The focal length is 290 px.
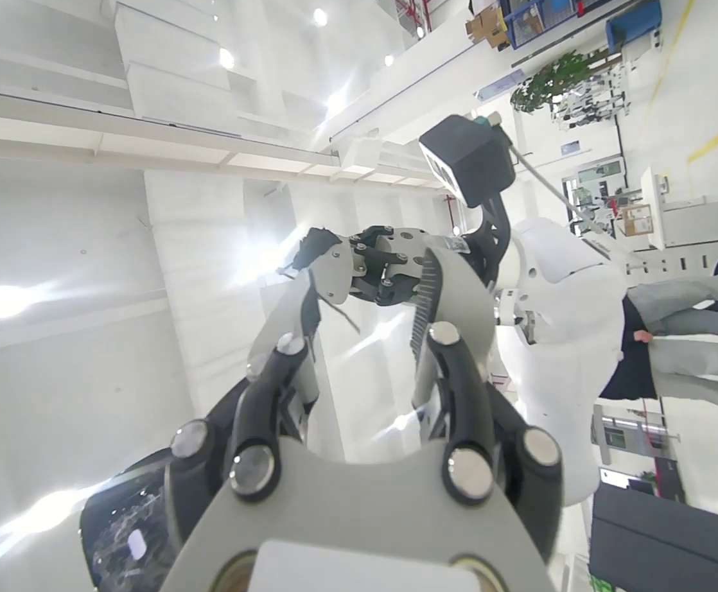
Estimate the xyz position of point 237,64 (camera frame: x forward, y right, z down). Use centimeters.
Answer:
(460.0, -210.0, -401.0)

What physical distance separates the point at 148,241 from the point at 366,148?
419.0 centimetres

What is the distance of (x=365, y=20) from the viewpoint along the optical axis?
5688 millimetres

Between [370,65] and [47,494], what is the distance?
8939 mm

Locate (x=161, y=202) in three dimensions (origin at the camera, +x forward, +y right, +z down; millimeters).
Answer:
(4659, -3266, -1570)

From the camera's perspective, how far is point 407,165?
6446 millimetres

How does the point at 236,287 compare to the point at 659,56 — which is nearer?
the point at 659,56

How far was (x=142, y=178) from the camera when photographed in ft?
14.69

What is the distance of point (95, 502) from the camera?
47.1cm

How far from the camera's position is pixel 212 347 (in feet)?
18.26

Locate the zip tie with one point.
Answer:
(350,322)

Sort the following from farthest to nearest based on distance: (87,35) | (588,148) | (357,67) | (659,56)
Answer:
(357,67) → (588,148) → (87,35) → (659,56)

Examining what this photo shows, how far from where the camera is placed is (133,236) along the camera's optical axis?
4.51 m

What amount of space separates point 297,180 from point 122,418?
16.631 ft

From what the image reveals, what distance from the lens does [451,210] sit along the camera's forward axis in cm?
816.5

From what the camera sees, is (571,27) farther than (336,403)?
No

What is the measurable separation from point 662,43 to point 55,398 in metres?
8.53

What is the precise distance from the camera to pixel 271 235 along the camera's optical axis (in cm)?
601.1
